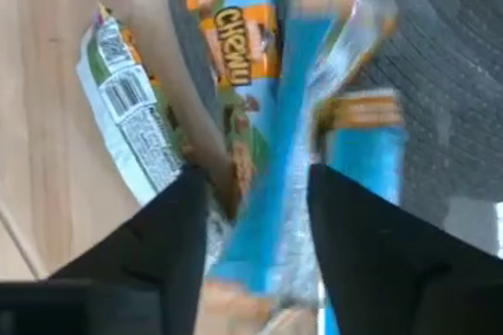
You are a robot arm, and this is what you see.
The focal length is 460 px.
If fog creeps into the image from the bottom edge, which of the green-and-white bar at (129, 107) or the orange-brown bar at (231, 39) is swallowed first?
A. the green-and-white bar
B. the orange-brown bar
A
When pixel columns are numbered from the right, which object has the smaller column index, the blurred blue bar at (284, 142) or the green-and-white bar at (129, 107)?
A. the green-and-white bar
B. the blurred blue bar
B
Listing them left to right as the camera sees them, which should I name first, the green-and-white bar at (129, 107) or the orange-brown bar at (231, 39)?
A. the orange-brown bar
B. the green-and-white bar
B
